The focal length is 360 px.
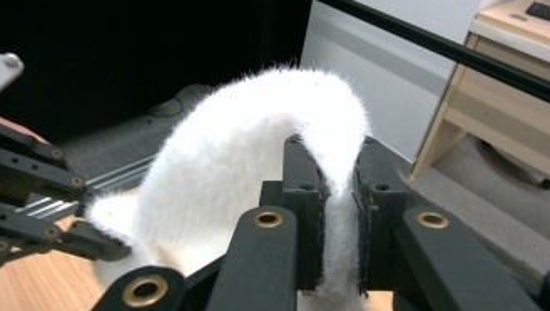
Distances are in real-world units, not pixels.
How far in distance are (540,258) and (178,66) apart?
1678 mm

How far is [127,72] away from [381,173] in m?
1.63

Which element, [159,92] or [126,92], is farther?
[159,92]

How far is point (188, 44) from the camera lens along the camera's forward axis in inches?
64.63

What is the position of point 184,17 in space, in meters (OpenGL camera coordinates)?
(-0.384, 0.591, -1.552)

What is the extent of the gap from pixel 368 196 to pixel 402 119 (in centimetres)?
151.9

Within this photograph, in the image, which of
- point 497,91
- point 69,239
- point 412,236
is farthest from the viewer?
point 497,91

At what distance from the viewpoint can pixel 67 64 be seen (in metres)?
1.35

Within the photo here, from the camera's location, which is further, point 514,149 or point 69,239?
point 514,149

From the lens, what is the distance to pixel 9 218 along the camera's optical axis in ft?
0.66

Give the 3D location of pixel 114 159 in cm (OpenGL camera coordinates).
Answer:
(-65.9, -1.6, -154.6)

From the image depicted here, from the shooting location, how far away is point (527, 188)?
5.171 feet

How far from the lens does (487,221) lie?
1407 millimetres

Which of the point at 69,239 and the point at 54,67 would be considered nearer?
the point at 69,239

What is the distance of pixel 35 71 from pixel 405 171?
1476 mm

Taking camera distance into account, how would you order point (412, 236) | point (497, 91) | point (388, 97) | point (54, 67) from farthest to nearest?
point (388, 97), point (54, 67), point (497, 91), point (412, 236)

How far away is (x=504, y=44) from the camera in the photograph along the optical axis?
3.542 ft

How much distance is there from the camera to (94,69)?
4.697 feet

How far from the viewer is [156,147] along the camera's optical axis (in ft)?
5.33

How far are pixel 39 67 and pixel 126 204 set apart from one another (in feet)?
4.33

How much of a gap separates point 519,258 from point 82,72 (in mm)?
1765

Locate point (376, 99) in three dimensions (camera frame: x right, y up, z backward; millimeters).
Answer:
(447, 245, -1554)

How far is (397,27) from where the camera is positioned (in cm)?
102.6
